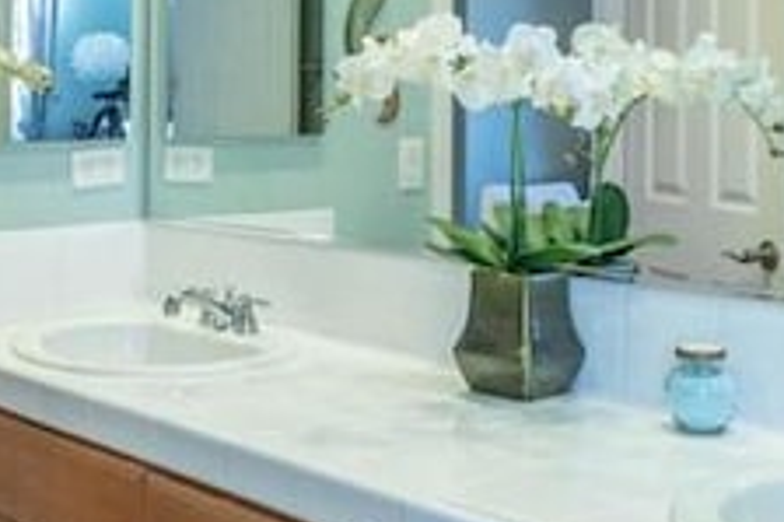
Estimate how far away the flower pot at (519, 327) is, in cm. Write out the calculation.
Endpoints: (519, 272), (519, 404)
Actual size ≈ 17.1 cm
Size in the image = 404 - 272 = 132 px
Focal length ≈ 1440 px
Depth = focal length × actual size / size in the image = 1440 × 17.1 / 132 = 186.5 cm
